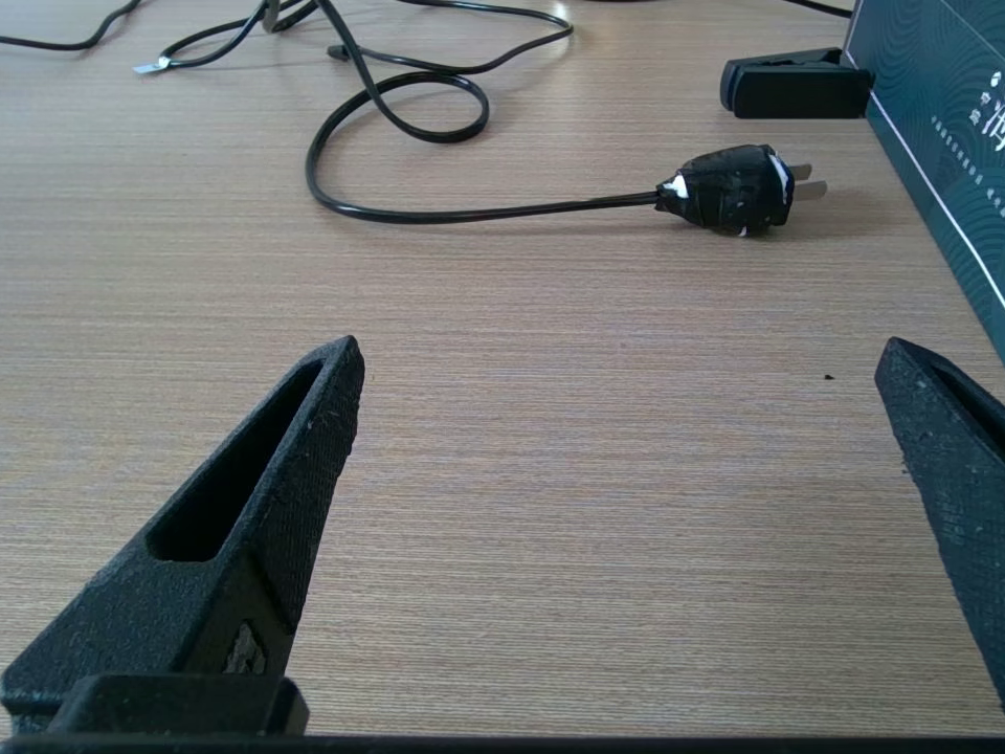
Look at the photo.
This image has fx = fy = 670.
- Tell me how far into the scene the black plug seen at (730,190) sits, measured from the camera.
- 22.3 cm
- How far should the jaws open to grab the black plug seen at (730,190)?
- 2.9 cm
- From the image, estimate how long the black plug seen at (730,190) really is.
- 5.9 cm
